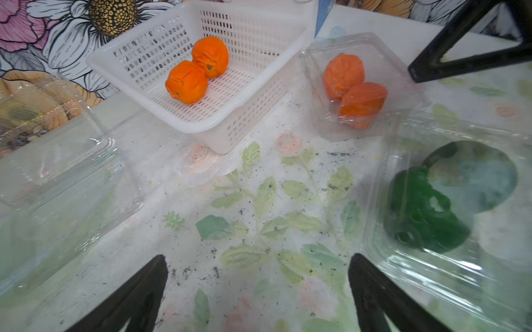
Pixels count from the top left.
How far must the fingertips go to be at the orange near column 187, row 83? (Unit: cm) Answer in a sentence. Measured from the fingertips, the orange near column 187, row 83 is 32.7 centimeters away.
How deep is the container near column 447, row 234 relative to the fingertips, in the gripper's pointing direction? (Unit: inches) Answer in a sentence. Projected onto the approach axis, the distance from the fingertips to the container near column 447, row 234 comes to 2.0 inches.
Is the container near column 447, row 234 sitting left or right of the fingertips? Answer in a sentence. Compared with the jaws, the container near column 447, row 234 is off to the right.
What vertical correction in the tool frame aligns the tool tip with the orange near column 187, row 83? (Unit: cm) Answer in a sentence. The up/down move of the end effector in its own frame that lines it up with the orange near column 187, row 83 is 5.3 centimeters up.
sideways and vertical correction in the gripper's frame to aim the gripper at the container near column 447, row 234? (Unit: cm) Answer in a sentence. To line the gripper up with the container near column 447, row 234 in its own frame, it should move 15.8 centimeters right and 3.5 centimeters down.
